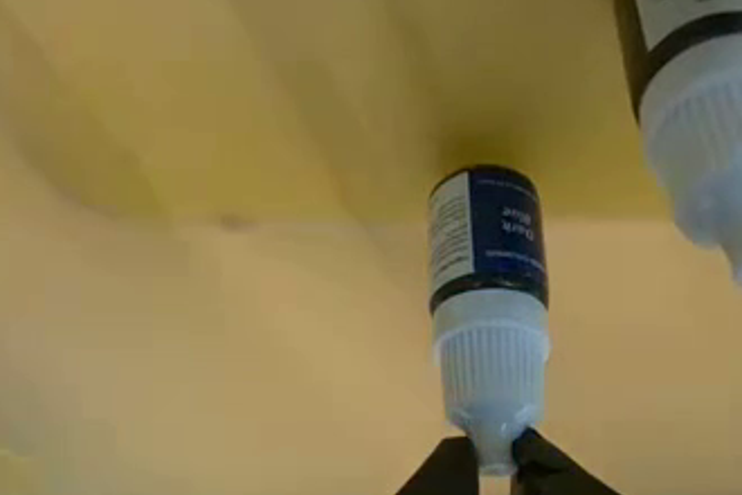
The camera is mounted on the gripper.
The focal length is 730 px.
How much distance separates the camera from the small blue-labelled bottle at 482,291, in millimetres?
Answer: 104
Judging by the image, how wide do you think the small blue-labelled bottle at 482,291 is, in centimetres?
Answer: 1.7
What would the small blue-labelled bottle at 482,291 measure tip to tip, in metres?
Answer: 0.047
